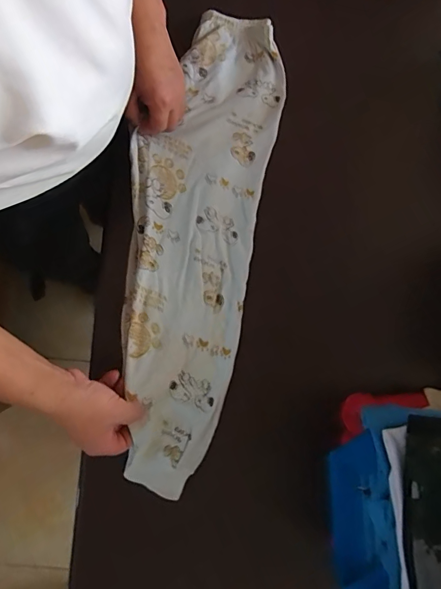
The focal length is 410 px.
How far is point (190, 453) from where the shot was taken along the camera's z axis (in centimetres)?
56.0

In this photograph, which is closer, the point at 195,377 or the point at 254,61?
the point at 195,377

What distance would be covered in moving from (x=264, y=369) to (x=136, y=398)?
15.64 inches

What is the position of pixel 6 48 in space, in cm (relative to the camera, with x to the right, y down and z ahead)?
(-12.9, -14.8, 22.2)

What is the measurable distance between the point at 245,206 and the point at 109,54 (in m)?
0.327

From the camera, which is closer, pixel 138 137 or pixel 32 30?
pixel 32 30

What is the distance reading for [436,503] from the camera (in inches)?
16.85

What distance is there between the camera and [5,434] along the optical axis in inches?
52.79

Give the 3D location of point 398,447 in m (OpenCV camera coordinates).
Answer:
(0.188, 0.161, 0.470)

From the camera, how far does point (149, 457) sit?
1.786ft

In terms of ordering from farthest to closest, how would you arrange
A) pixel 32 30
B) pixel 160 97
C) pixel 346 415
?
pixel 346 415 > pixel 160 97 > pixel 32 30

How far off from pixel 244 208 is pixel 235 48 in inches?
10.59

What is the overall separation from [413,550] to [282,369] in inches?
17.58

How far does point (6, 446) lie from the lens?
1328 millimetres

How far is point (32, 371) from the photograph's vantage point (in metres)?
0.427

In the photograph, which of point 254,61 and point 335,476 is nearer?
point 335,476

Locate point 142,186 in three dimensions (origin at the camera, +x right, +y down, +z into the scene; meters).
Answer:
(-0.117, -0.161, 0.581)

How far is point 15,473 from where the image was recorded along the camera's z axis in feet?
4.260

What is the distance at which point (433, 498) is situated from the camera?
430mm

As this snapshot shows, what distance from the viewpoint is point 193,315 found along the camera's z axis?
57.6 cm

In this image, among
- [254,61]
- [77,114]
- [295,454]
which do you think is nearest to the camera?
[77,114]

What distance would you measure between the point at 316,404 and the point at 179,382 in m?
0.373

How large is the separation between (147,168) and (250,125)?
18.1cm
